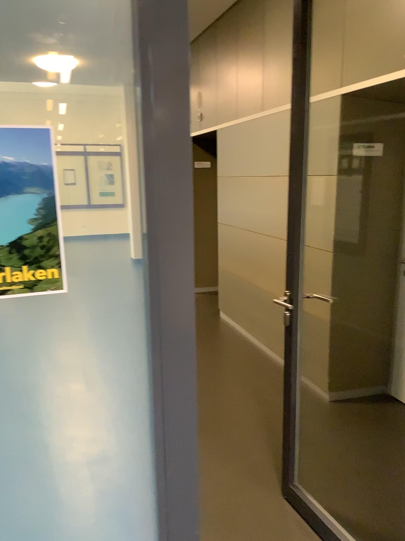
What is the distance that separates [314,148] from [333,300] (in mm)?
1046

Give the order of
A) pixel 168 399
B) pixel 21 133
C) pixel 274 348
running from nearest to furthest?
pixel 21 133
pixel 168 399
pixel 274 348

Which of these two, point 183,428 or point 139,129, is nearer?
point 139,129

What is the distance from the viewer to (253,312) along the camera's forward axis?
431 centimetres

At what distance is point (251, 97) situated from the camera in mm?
4043

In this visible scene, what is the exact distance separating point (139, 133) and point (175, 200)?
137mm

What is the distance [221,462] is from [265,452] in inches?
10.4

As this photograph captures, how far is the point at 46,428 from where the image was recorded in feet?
9.69

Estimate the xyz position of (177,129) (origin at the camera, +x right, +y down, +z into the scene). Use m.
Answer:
(-0.04, -0.24, 0.80)

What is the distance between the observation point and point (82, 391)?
11.4ft

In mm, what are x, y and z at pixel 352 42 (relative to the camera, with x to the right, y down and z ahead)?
(902, -1328, 2689)

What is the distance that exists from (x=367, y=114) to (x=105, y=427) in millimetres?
2687

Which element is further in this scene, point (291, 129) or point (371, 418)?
point (371, 418)

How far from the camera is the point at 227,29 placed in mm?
4367

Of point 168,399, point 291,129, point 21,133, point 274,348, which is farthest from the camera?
point 274,348

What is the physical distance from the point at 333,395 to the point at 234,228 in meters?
2.12

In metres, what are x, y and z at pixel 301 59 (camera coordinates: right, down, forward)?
(0.41, -0.85, 1.86)

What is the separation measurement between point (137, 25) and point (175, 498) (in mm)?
936

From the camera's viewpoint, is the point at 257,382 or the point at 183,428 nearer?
the point at 183,428

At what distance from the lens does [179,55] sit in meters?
0.78

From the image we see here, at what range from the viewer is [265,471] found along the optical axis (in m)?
2.45

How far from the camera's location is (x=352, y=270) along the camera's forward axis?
310 cm

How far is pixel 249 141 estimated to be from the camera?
4.19m
